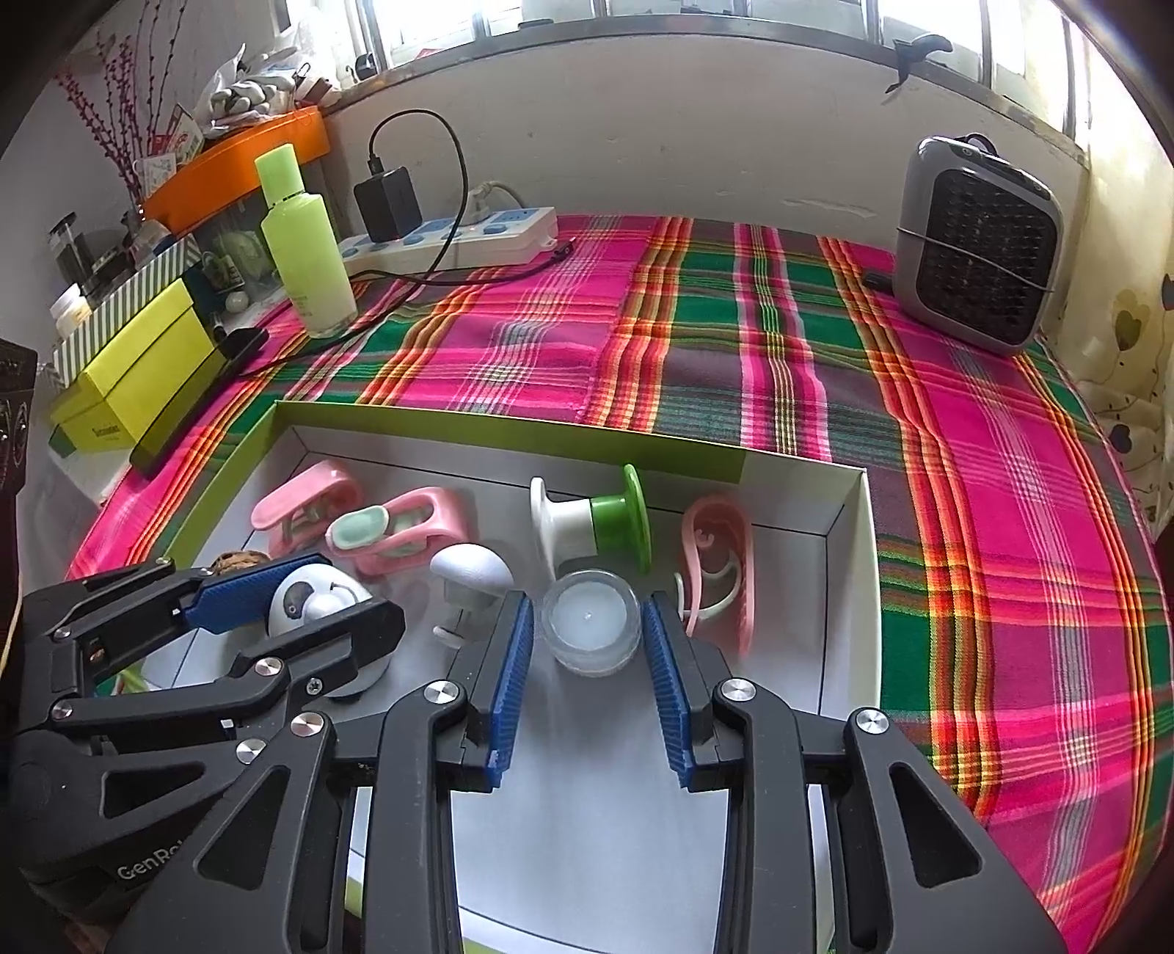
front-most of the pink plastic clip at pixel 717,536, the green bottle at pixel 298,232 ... pink plastic clip
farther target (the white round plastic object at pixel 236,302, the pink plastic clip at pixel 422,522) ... white round plastic object
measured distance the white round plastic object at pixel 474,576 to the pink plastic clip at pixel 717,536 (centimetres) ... 7.2
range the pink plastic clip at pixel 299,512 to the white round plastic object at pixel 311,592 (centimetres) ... 4.4
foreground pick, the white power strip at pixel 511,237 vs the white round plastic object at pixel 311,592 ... white round plastic object
